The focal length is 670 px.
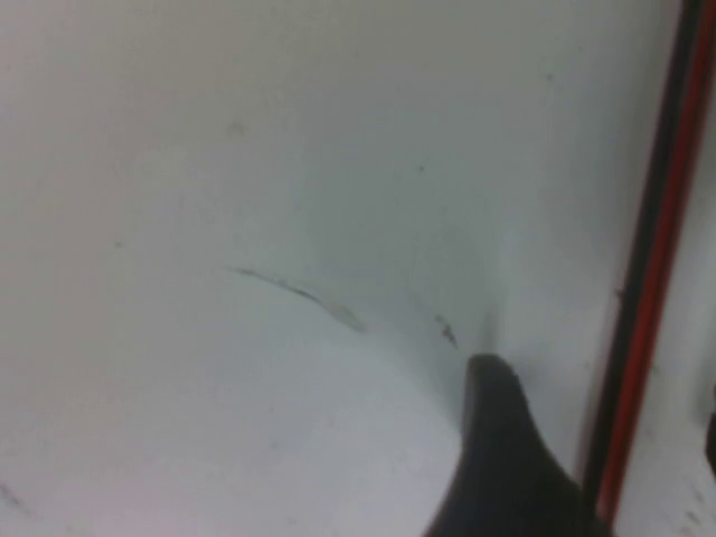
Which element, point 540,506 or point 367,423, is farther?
point 367,423

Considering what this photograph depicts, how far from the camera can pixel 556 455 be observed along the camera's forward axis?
80 mm

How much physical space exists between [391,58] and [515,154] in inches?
1.10

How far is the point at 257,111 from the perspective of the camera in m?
0.12

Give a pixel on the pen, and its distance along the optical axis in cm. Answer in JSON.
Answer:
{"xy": [653, 256], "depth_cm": 12.8}

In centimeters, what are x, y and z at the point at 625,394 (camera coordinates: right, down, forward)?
(5.5, 2.4, 13.6)

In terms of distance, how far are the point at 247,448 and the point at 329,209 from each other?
0.05 meters

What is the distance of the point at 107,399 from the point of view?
13.4 centimetres

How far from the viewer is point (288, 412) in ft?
0.44

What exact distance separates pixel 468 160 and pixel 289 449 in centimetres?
6.7

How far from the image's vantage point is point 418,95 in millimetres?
119

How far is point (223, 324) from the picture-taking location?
13.0 cm

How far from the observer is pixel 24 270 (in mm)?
127

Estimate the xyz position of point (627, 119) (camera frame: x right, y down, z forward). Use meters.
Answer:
(0.049, -0.028, 0.121)

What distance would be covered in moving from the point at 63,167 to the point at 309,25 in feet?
0.17

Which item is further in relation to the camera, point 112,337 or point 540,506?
point 112,337

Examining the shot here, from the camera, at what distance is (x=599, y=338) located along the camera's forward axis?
0.434ft
